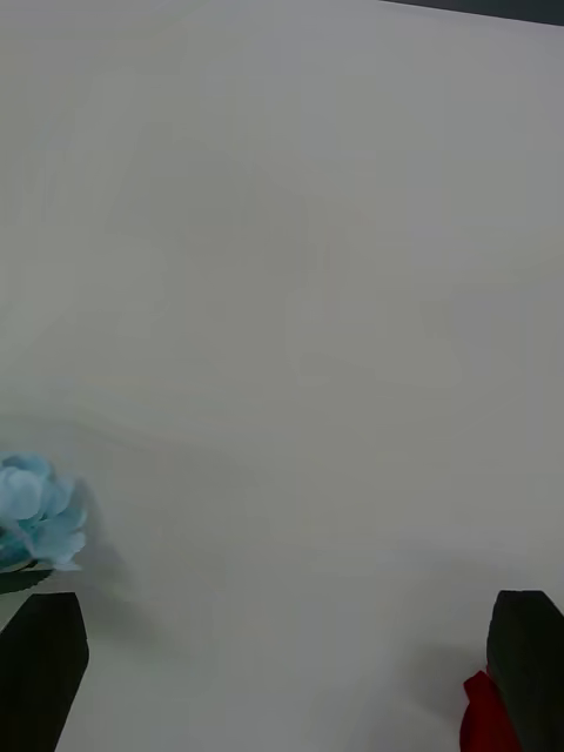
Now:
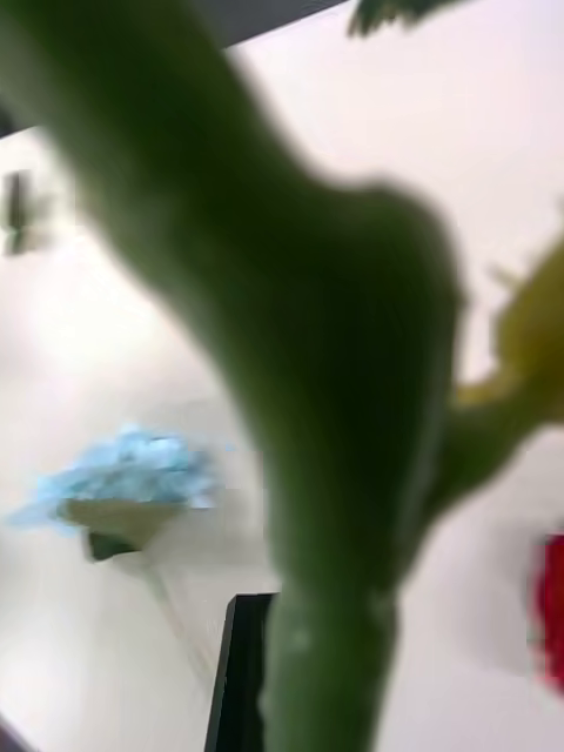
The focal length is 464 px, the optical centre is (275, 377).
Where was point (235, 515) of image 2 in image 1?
[106, 577]
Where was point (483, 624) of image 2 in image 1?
[378, 737]
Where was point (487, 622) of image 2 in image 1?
[382, 735]
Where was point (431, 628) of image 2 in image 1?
[323, 735]
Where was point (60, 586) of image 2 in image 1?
out of view
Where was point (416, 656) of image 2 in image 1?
out of view
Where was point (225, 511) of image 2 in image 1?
[91, 570]
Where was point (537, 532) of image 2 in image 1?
[449, 652]
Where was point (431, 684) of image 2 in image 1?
out of view
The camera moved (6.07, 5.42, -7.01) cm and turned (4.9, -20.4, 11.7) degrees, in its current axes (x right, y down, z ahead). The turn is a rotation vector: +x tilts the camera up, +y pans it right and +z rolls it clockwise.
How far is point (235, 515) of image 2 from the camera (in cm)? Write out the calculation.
In image 1: (106, 577)
Lens distortion: small
Corrected for the turn = (106, 577) rotated by (-4.9, 20.4, -11.7) degrees = (321, 629)
Parallax in y = 629 - 515 = 114 px
Pixels from centre = 629 - 377 = 252 px
Depth = (focal length × move down - pixels from centre × move ahead) / parallax = (464 × 5.42 - 252 × (-7.01)) / 114 = (2514.88 - (-1766.52)) / 114 = 4281.4 / 114 = 37.6 cm
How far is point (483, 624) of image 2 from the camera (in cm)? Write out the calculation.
In image 1: (378, 737)
Lens distortion: too large to triangulate
Depth by eye ≈ 26.8 cm
